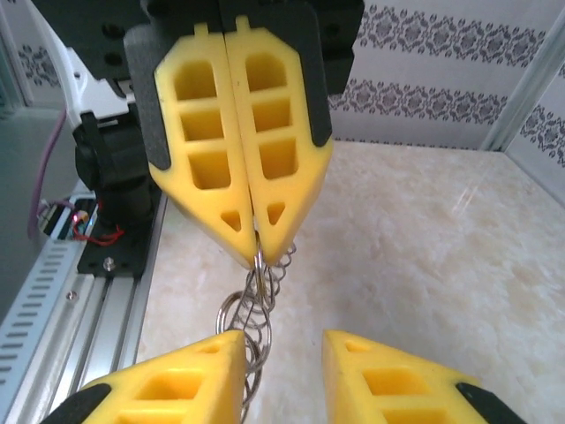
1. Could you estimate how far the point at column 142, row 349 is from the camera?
~13.1 inches.
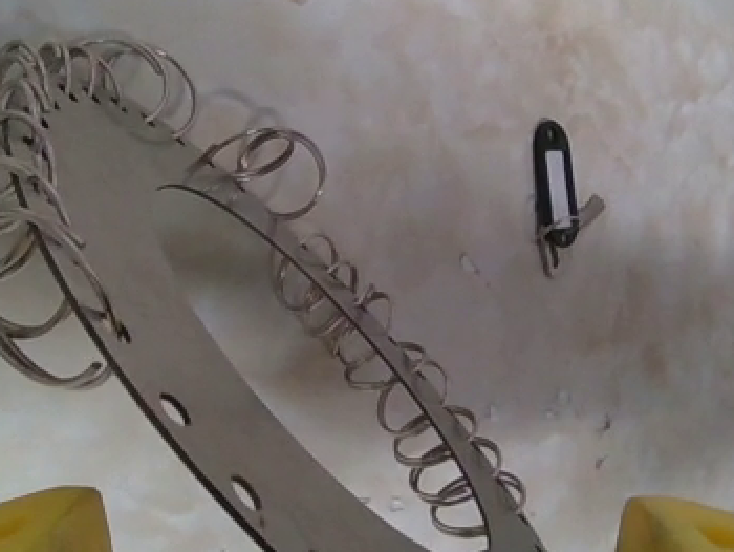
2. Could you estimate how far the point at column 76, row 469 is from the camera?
~7.0 inches.
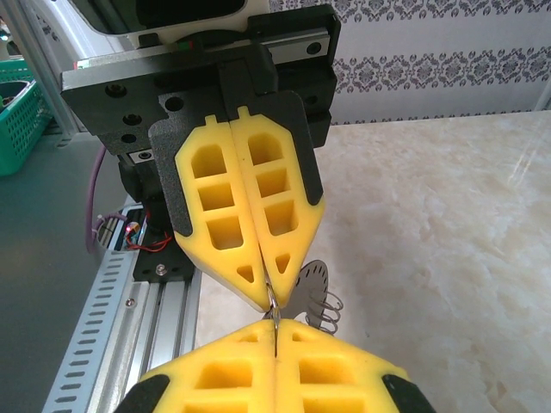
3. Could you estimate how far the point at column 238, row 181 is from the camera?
~4.4 inches.
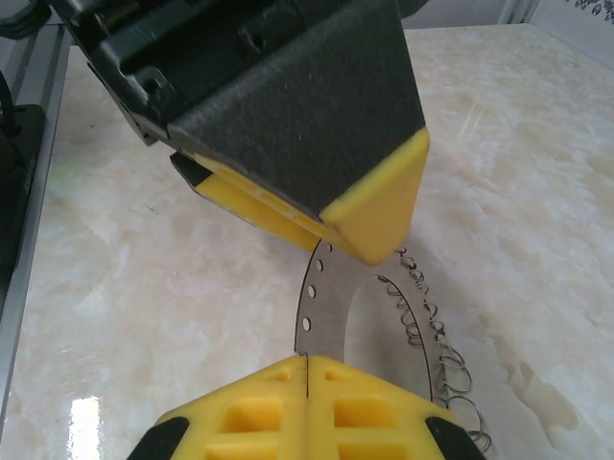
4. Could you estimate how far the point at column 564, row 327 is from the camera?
~9.7 inches.
